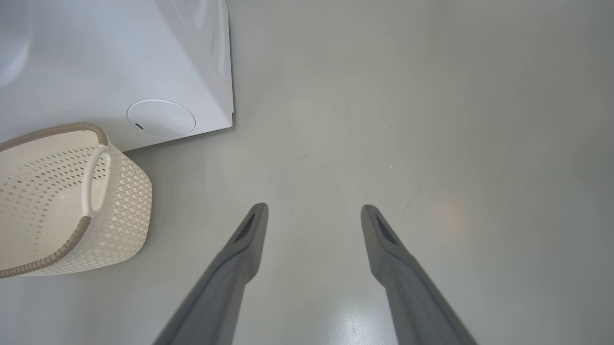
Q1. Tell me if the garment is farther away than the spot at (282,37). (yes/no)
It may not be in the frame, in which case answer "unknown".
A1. unknown

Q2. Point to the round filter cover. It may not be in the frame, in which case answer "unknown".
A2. (161,119)

